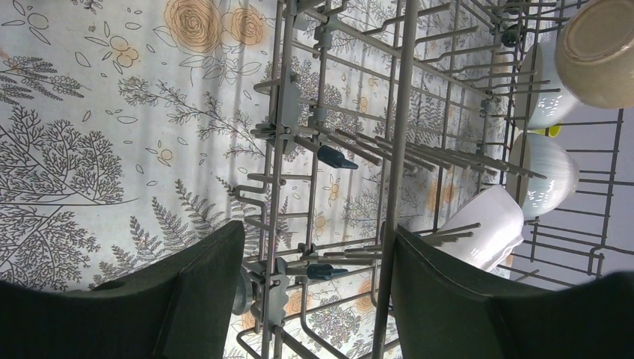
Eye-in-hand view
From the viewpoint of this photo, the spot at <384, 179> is 368 mm away.
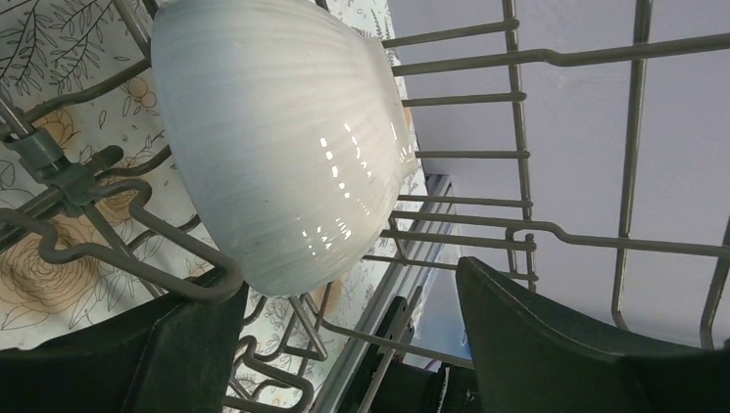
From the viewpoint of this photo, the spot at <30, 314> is 169 mm away.
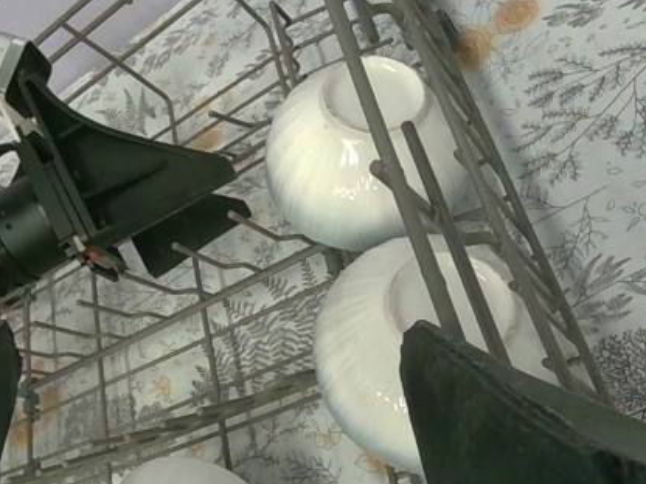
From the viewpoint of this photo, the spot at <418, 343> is 141 mm away.
